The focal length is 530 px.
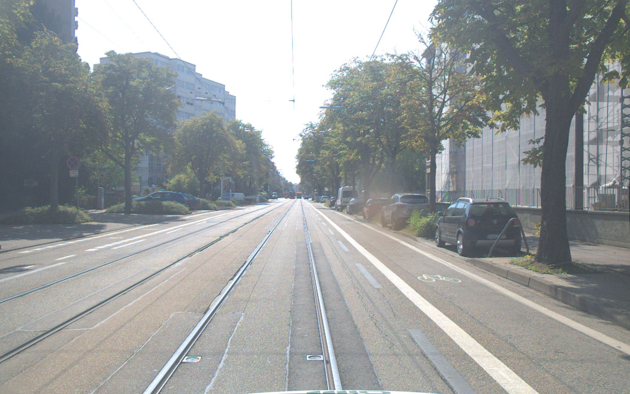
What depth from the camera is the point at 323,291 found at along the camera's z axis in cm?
861

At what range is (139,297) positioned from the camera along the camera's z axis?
7830 millimetres

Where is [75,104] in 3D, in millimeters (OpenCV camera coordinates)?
(-10624, -3693, 23031)

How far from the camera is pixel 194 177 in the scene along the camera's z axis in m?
63.6

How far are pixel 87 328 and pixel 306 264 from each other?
6066mm

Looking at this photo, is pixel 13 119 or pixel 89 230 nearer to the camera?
pixel 89 230

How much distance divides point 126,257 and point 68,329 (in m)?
6.98

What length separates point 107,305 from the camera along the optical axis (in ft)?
23.6

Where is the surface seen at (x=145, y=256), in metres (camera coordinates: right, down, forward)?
(-4.25, 1.45, 12.89)

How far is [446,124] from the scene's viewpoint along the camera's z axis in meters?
21.2

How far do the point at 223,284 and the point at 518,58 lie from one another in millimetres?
7744

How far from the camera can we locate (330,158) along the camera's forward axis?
202 ft

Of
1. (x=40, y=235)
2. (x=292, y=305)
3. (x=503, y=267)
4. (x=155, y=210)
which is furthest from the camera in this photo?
(x=155, y=210)

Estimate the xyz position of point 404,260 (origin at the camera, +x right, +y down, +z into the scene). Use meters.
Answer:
(2.03, 1.54, 12.75)

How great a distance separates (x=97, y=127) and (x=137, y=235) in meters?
10.2

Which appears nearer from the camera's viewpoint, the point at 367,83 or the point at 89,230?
the point at 89,230

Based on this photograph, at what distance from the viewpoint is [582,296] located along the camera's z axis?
8.11 meters

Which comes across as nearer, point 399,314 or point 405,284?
point 399,314

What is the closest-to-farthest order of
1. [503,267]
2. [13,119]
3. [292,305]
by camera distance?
[292,305] < [503,267] < [13,119]

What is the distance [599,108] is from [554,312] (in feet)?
65.5

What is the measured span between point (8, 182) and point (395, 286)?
133ft

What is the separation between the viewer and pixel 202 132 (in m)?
61.6

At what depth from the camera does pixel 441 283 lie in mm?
9718
